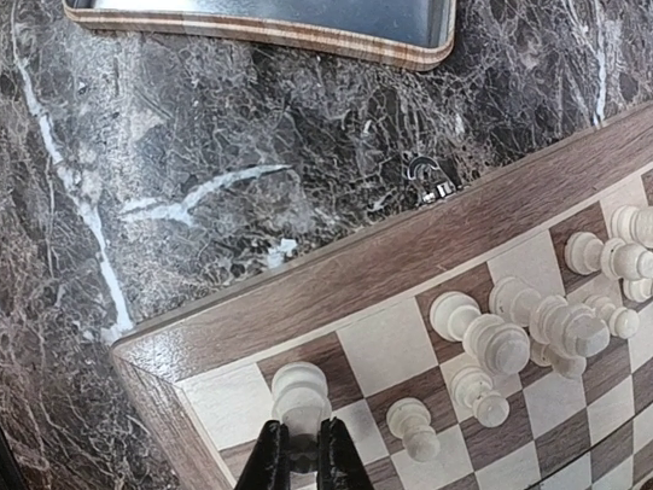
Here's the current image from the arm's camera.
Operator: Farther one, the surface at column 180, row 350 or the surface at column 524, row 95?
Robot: The surface at column 524, row 95.
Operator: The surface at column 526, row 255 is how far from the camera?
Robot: 14.8 centimeters.
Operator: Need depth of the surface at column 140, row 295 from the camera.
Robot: 16.1 centimeters.
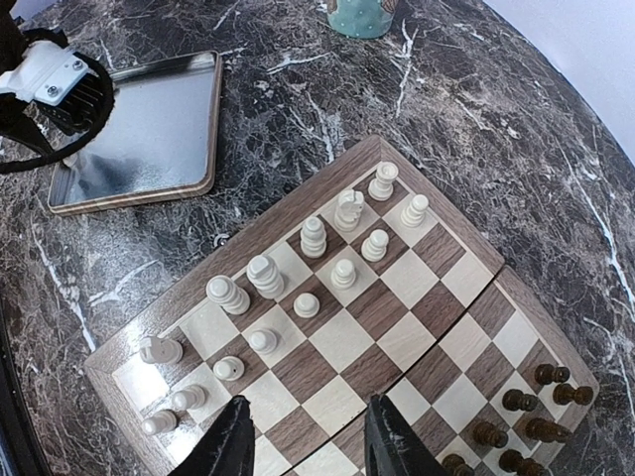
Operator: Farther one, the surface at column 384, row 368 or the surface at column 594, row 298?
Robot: The surface at column 594, row 298.
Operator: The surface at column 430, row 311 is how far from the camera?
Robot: 21.2 centimeters.
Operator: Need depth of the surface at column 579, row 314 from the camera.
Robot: 23.2 centimeters.
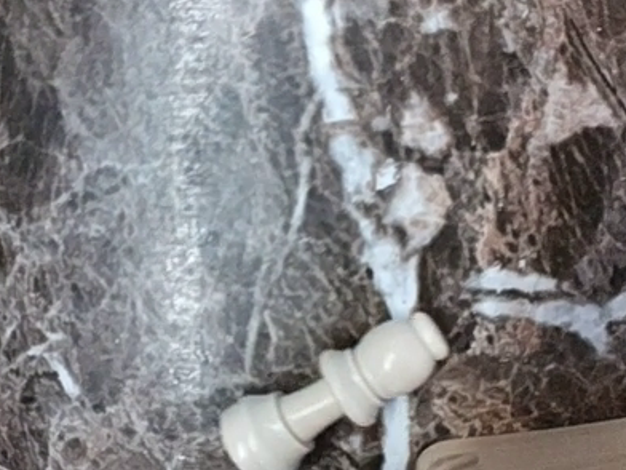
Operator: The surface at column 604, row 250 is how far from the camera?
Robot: 9.5 centimeters.
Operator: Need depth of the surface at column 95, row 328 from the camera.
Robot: 10.7 centimeters.
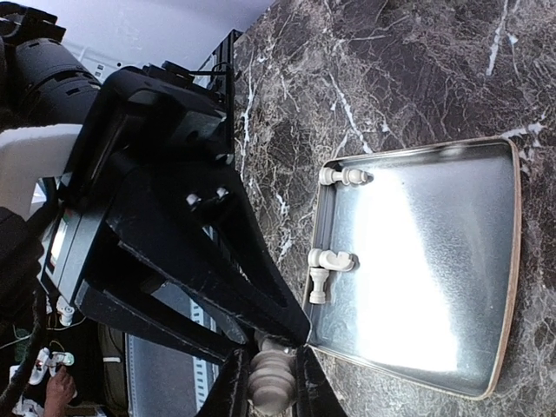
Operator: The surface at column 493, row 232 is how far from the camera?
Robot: 15.7 centimeters.
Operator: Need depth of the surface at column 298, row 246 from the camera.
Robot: 29.1 centimeters.
